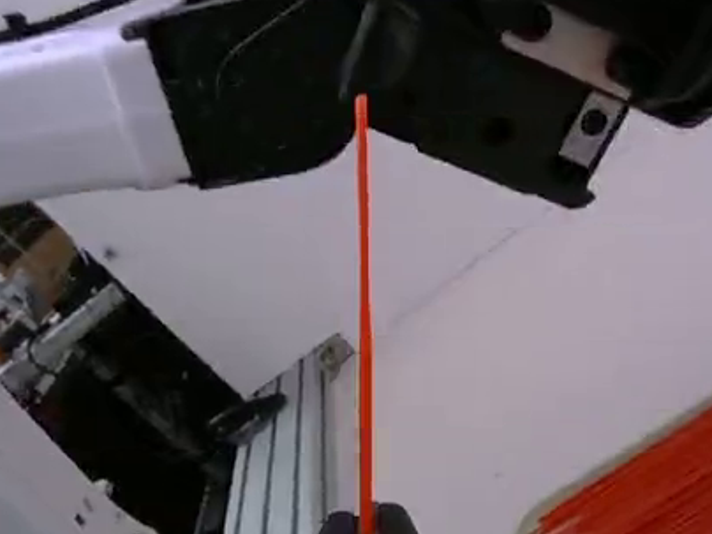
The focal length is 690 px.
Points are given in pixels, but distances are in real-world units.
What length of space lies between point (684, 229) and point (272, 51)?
0.521 meters

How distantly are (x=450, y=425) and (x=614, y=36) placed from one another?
21.80 inches

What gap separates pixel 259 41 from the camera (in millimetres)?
213

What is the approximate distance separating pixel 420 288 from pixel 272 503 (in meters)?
0.320

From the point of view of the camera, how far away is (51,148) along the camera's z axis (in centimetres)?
25.0

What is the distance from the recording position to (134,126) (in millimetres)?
238

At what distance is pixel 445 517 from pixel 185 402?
1.586 m

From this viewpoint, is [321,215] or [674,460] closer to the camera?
[674,460]

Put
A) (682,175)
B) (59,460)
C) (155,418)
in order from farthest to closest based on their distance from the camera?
(155,418) → (682,175) → (59,460)

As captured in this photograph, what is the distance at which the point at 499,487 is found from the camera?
1.772 ft

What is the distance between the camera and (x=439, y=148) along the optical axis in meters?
0.150

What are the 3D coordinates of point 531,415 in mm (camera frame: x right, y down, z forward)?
(148, 125, 576)

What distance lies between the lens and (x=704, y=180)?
658mm

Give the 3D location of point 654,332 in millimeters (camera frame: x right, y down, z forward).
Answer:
(240, 53, 551)

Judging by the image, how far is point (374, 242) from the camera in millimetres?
833

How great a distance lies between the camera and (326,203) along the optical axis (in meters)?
0.812

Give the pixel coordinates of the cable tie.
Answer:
[365,321]

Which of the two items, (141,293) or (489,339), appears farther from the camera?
(141,293)
